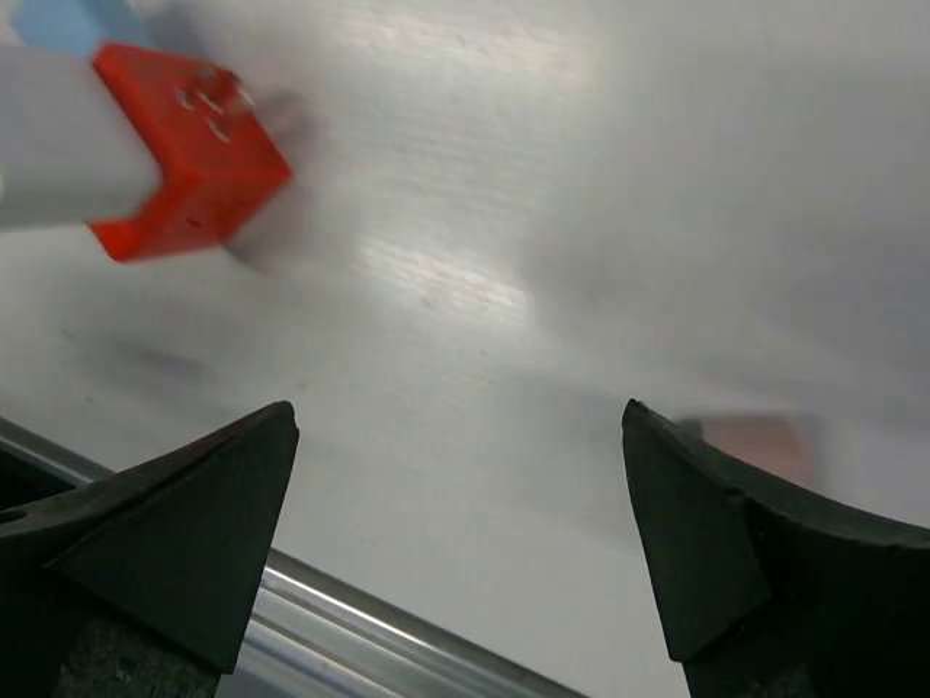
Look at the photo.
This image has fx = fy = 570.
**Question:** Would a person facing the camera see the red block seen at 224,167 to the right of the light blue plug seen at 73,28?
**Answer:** No

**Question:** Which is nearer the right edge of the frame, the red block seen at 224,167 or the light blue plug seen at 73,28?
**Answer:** The red block

